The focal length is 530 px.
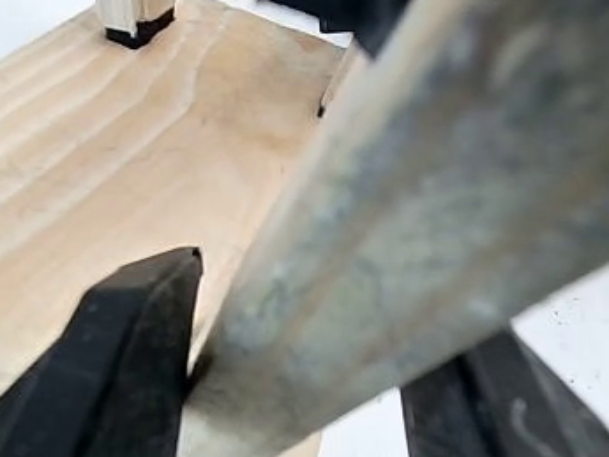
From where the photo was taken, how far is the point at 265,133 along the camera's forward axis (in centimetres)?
19.5

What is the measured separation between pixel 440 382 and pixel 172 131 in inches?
5.58

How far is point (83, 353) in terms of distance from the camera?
0.205 feet

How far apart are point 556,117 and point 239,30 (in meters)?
0.214

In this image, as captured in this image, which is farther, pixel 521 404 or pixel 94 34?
pixel 94 34

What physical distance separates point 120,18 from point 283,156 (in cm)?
9.0

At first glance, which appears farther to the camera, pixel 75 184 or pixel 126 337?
pixel 75 184

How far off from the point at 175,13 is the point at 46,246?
13.5 centimetres

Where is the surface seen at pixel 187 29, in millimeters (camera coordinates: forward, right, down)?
(228, -51, -87)

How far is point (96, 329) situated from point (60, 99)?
0.458 feet

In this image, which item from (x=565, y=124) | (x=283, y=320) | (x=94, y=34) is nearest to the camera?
(x=565, y=124)

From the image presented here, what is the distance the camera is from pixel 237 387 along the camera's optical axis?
0.259ft

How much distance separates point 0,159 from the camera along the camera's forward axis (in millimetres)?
154

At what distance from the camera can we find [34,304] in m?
0.128

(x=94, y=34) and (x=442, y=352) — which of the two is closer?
(x=442, y=352)

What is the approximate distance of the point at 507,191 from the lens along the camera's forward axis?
0.050m

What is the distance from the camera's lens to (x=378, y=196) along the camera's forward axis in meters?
0.049

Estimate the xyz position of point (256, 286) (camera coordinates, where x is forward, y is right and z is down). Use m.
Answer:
(0.064, -0.006, 0.007)

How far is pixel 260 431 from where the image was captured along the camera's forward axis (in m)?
0.088

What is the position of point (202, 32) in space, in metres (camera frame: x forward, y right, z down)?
(0.228, -0.045, -0.086)

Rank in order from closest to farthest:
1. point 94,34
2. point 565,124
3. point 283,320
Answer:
point 565,124 → point 283,320 → point 94,34

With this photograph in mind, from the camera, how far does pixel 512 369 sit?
0.210 ft
